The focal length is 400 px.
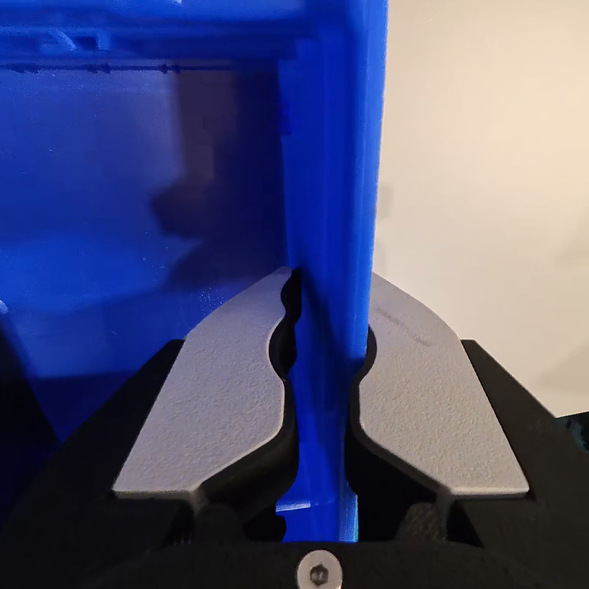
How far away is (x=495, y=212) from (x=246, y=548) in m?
0.18

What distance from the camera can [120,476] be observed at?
6.8 cm

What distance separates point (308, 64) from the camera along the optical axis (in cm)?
9.5

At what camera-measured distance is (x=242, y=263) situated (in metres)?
0.18

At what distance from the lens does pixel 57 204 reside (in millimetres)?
167

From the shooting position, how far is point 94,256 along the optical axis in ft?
0.58

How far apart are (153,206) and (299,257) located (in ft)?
0.22

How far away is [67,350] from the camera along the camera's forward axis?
7.88 inches

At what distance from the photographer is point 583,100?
15.8 centimetres

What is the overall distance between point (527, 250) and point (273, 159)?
133 millimetres

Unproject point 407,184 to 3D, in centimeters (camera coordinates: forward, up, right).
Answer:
(17.3, 4.9, 5.0)

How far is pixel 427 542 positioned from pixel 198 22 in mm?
86

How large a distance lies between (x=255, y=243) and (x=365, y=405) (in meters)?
0.12

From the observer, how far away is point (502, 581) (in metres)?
0.05

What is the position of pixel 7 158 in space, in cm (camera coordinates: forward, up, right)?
(15.8, 5.0, -10.5)

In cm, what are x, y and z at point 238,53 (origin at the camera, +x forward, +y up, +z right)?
(10.9, 6.4, -1.4)

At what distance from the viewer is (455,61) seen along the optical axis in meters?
0.15

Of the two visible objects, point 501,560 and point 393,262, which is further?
point 393,262

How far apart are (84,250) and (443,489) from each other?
6.59 inches
